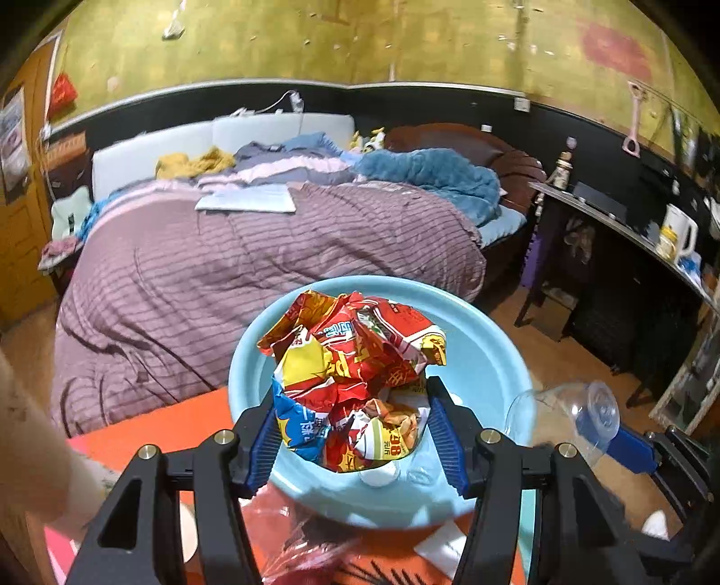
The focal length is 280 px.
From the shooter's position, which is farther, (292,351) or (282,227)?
(282,227)

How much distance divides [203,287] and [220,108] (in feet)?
6.236

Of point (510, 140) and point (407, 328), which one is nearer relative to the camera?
point (407, 328)

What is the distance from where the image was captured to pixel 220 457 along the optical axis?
62 millimetres

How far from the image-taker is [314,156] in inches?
43.12

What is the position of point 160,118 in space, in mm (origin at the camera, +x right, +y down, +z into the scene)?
(-1334, -1328, 1181)

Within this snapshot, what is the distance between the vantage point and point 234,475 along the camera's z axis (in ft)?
0.197

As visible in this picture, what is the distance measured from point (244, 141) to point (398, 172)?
1273 millimetres

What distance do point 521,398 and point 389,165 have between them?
45.66 inches

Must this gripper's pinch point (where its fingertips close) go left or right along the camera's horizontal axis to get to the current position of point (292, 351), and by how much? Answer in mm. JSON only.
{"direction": "left", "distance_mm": 21}

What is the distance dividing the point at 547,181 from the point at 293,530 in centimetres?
173.4

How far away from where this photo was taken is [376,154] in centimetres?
112.1

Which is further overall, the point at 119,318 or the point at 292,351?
the point at 119,318

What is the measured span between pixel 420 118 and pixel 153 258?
2.029 metres

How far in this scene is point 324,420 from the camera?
0.279 feet

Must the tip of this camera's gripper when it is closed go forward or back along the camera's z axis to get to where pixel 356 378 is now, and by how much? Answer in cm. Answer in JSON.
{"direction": "back", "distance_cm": 4.2}

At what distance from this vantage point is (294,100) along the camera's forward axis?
1.750 m

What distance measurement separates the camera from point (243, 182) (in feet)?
2.874

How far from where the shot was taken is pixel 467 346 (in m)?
0.295

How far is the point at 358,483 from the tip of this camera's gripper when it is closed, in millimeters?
157

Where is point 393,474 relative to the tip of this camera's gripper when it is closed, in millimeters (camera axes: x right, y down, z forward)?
(37, 121, 100)

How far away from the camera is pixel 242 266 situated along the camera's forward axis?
1.598 feet

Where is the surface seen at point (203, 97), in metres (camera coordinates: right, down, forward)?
(-1.084, -1.530, 1.300)

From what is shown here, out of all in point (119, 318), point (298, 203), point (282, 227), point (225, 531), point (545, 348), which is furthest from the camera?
point (545, 348)

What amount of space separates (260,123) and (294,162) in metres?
1.120

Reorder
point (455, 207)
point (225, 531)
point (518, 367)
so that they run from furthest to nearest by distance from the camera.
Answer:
point (455, 207) → point (518, 367) → point (225, 531)

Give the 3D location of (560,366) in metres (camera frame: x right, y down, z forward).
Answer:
(0.988, 0.263, 1.052)
